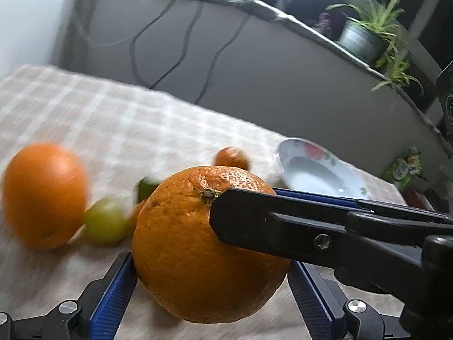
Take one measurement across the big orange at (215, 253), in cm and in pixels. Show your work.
Physical span ≈ 6.9 cm
Edge pixels: (175, 173), (248, 317)
Span in the image = √((248 − 175)² + (317 − 173)²) = 161 px
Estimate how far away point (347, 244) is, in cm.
6.0
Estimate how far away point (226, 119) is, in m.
0.391
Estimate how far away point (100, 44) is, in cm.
52.5
